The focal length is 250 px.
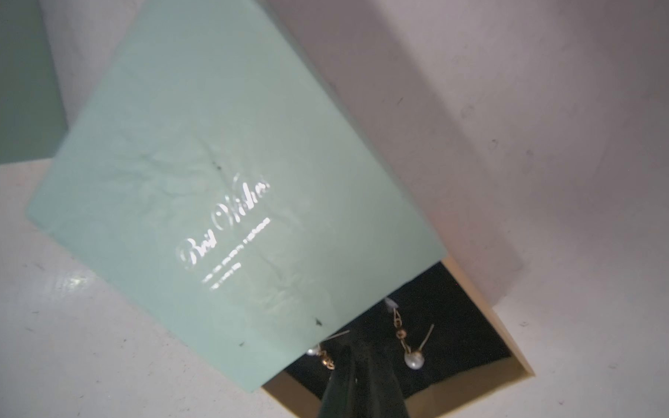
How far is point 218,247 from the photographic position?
7.6 cm

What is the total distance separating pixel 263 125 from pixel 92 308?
0.152m

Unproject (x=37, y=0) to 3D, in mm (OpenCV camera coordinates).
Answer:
(-103, -67, 87)

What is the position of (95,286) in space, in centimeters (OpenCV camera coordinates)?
(-12.5, 3.8, 12.9)

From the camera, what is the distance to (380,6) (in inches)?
3.21

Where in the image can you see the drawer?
(468, 331)

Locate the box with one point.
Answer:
(221,199)

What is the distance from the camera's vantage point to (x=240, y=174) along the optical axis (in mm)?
67

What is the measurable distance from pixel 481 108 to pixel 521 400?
0.148 m

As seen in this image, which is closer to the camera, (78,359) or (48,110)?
(48,110)

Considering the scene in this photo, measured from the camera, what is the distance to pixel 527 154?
9.5 centimetres

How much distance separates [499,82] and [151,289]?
0.444ft

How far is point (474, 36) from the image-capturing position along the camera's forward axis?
8.3cm

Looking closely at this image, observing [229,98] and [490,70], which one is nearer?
[229,98]

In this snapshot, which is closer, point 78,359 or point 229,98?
point 229,98

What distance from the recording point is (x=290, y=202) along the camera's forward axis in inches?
2.75

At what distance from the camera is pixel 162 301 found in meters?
0.084

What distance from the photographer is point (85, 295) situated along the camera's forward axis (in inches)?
5.20

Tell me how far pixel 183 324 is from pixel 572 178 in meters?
0.153
